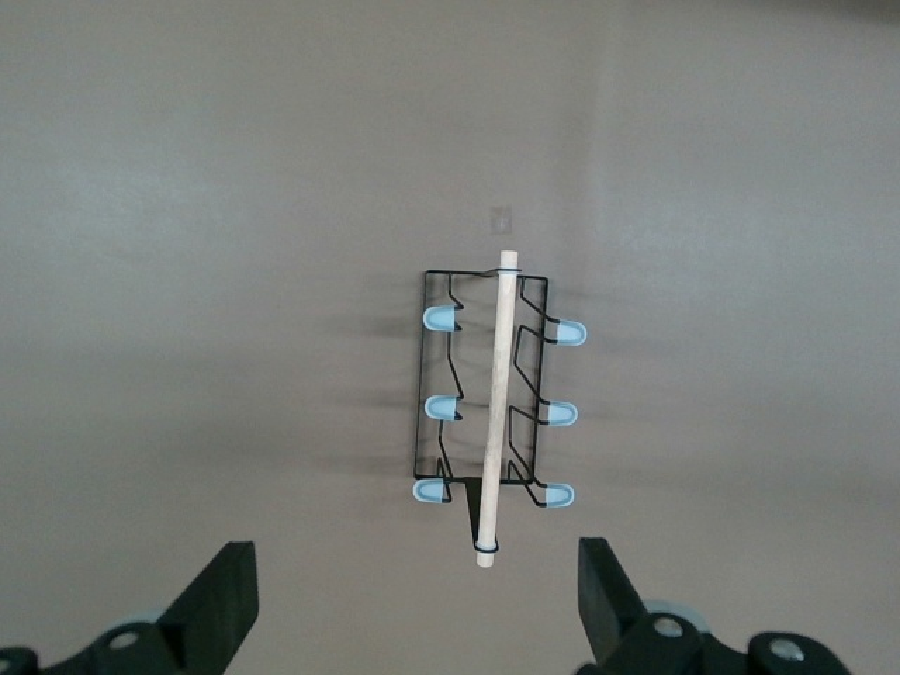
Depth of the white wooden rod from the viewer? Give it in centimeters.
40.7 centimeters or so.
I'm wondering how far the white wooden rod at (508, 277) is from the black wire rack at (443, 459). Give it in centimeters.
I get 26.4 centimeters.
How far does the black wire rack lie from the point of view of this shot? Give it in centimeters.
About 59.8 centimeters from the camera.
